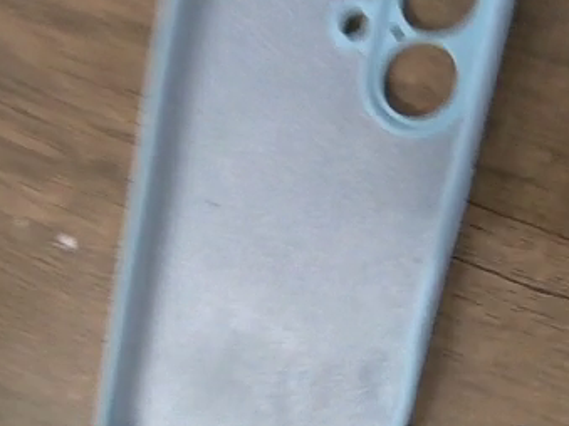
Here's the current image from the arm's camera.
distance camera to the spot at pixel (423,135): 14.0 cm
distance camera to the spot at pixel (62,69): 18.2 cm
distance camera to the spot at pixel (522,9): 13.3 cm
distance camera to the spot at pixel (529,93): 13.3 cm
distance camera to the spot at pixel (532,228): 13.5 cm
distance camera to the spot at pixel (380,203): 14.5 cm
